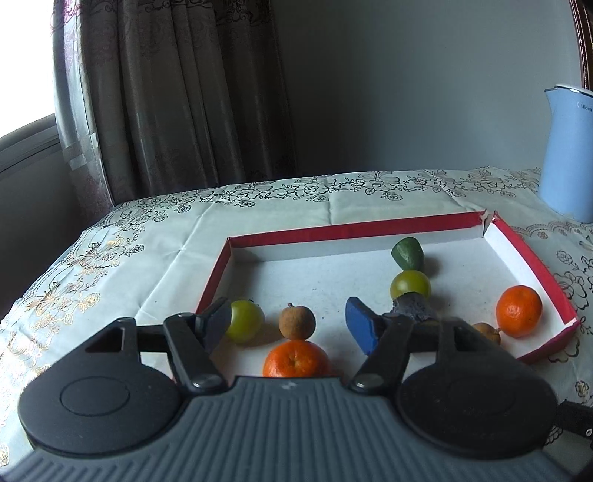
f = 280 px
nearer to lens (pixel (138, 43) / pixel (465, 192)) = pixel (465, 192)
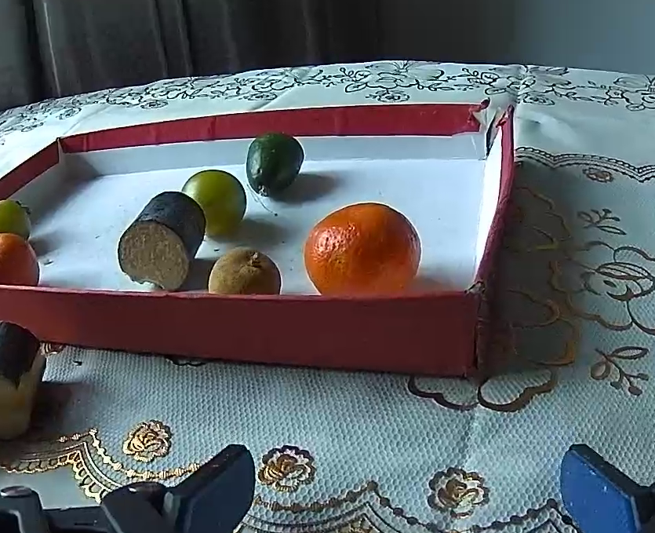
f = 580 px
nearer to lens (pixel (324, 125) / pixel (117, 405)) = pixel (117, 405)
